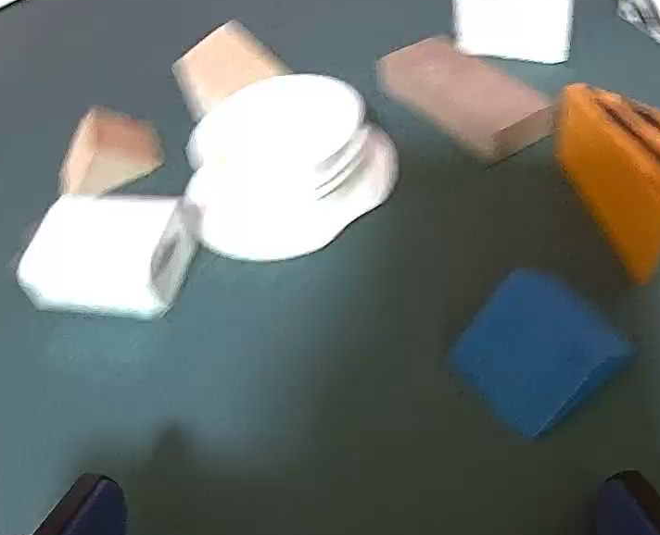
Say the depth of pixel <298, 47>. 24.4 cm
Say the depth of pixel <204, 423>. 13.6 cm
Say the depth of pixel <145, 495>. 12.5 cm
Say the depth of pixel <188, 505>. 12.3 cm
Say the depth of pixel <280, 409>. 13.5 cm
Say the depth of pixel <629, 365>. 12.6 cm
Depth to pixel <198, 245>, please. 17.4 cm
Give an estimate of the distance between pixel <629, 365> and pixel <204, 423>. 10.6 cm
